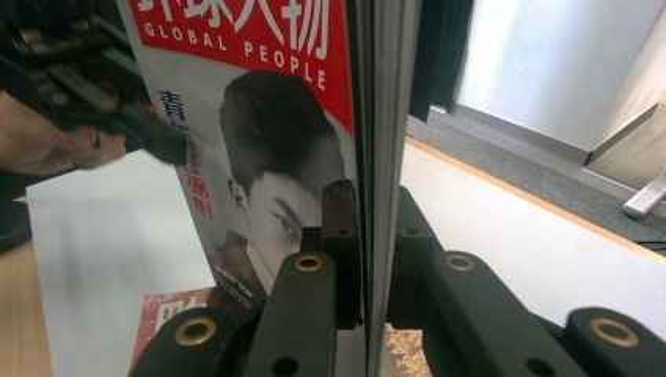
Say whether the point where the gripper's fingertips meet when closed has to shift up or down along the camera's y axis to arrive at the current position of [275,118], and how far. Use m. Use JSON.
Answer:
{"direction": "up", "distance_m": 0.029}

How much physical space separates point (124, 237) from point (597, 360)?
463mm

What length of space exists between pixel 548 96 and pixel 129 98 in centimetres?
179.2

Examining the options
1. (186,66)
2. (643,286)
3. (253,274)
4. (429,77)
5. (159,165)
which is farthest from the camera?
(429,77)

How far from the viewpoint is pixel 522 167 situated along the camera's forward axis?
5.231 feet

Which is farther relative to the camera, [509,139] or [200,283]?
[509,139]

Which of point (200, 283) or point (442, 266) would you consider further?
point (200, 283)

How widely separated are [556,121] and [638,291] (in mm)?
1522

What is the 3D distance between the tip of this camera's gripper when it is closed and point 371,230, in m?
0.040

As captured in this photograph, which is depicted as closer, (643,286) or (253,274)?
(253,274)

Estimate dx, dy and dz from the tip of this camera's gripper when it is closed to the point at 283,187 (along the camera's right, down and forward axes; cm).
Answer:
(-2.9, -0.7, 2.8)

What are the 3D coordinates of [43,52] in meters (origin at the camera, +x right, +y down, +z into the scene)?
(-0.162, -0.076, 0.190)

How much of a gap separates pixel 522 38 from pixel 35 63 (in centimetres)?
179.0

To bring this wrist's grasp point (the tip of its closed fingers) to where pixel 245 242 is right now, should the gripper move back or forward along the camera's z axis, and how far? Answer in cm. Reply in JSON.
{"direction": "forward", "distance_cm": 8.9}

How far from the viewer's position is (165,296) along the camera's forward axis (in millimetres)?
298

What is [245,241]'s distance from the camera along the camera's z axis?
7.91 inches

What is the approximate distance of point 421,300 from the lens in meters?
0.076

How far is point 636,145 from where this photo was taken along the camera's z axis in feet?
5.509

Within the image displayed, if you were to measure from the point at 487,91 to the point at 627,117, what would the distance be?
63.1 centimetres

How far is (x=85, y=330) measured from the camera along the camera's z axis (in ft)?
1.030

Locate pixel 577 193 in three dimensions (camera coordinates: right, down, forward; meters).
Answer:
(1.029, 0.026, 1.424)

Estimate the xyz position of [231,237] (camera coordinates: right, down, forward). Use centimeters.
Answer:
(-6.2, 3.1, 21.2)

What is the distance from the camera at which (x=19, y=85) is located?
0.191 metres

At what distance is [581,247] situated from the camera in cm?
37.0

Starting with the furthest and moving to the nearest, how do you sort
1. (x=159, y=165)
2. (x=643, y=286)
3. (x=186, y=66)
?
(x=159, y=165)
(x=643, y=286)
(x=186, y=66)

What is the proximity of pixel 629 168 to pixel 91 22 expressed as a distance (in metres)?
1.998

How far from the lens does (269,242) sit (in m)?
0.182
